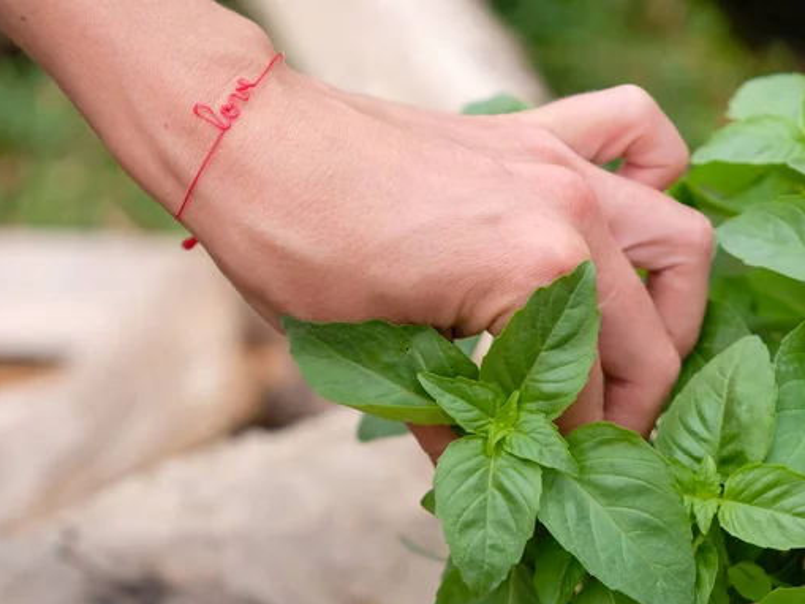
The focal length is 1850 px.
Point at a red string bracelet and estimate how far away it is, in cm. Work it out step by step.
Pixel: (222, 127)
Edge pixels: (182, 245), (279, 52)
Size in the image = √((279 - 182)² + (245 - 52)²) = 216 px
Actual size ≈ 5.6 cm
Depth = focal length × actual size / size in the image = 1850 × 5.6 / 216 = 48.0 cm
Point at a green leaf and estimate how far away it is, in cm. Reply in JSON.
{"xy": [623, 519], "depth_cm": 45.7}
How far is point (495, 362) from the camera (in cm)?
47.8
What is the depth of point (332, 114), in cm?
48.9
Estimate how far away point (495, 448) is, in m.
0.470
